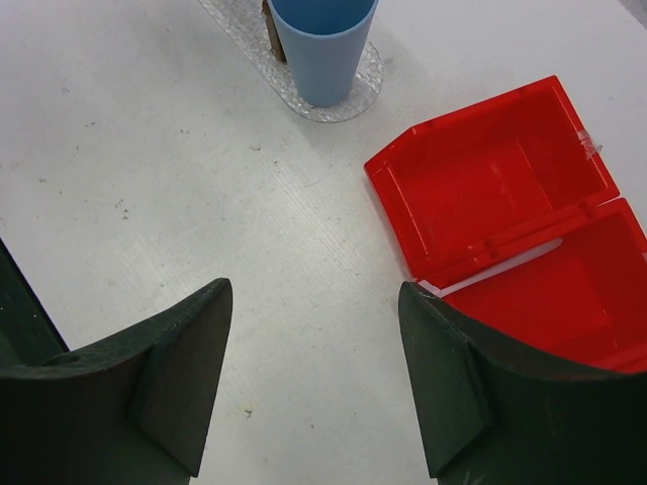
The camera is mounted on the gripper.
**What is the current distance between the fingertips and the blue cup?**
about 0.228 meters

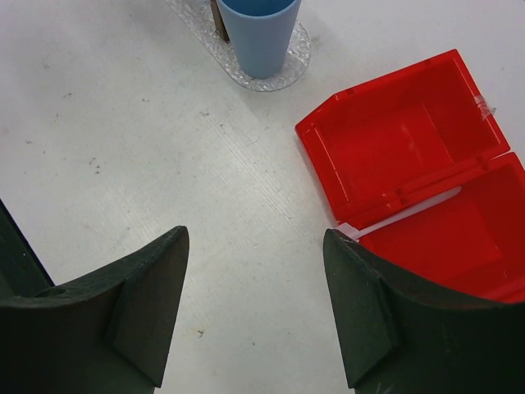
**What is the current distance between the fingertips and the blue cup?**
about 0.224 meters

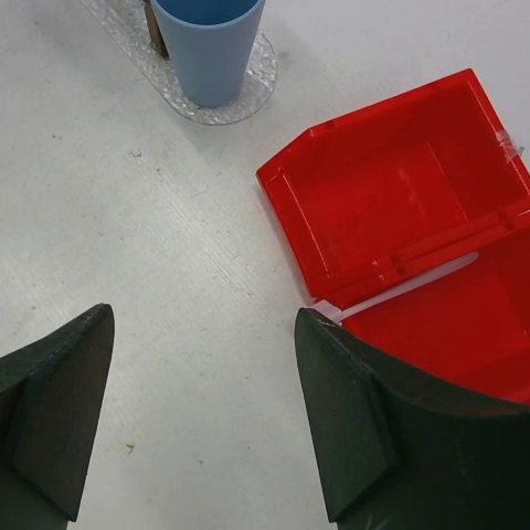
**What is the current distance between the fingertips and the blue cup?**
about 0.224 meters

